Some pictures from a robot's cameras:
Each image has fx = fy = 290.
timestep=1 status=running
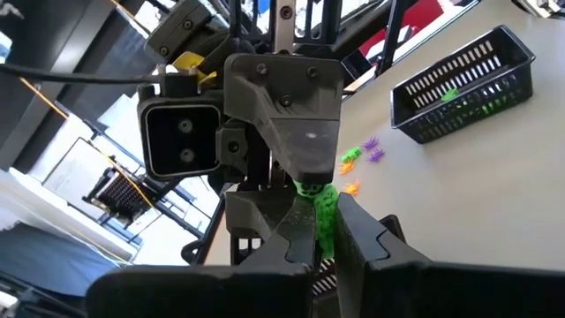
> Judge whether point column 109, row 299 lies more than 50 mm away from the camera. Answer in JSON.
{"value": false}
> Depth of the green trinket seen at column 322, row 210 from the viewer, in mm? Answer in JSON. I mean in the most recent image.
{"value_mm": 92}
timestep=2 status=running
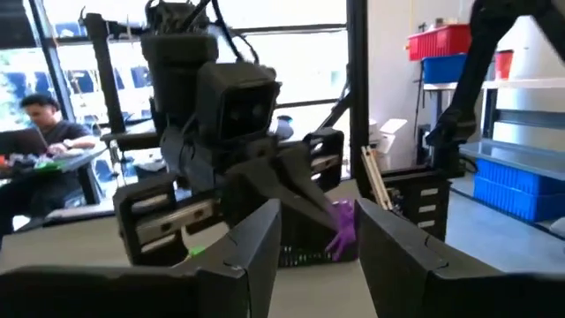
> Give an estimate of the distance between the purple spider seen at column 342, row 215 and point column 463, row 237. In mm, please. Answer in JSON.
{"value_mm": 2101}
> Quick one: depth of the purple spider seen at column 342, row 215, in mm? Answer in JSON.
{"value_mm": 165}
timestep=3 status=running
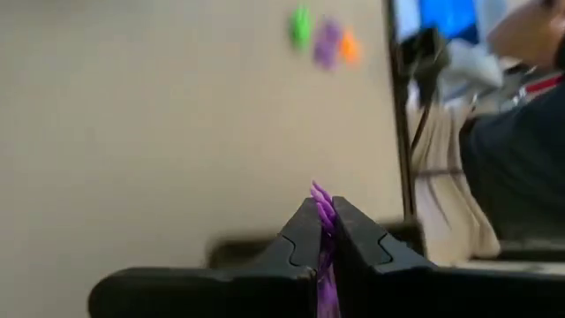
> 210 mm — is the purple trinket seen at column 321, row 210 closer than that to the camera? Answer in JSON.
{"value": true}
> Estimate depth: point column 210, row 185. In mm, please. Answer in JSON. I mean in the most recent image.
{"value_mm": 175}
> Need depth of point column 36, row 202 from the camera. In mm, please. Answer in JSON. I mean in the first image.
{"value_mm": 3291}
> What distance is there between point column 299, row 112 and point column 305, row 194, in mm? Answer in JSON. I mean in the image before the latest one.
{"value_mm": 3216}
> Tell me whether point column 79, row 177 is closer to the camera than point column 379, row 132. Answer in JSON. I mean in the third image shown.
{"value": true}
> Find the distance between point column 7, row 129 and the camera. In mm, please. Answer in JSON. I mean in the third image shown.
{"value_mm": 127}
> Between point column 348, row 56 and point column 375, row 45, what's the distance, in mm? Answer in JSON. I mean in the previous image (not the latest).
{"value_mm": 2614}
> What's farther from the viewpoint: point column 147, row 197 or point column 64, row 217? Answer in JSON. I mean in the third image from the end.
{"value": "point column 64, row 217"}
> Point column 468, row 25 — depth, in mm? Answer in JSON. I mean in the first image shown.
{"value_mm": 503}
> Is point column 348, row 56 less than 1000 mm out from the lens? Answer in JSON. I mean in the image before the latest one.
{"value": true}
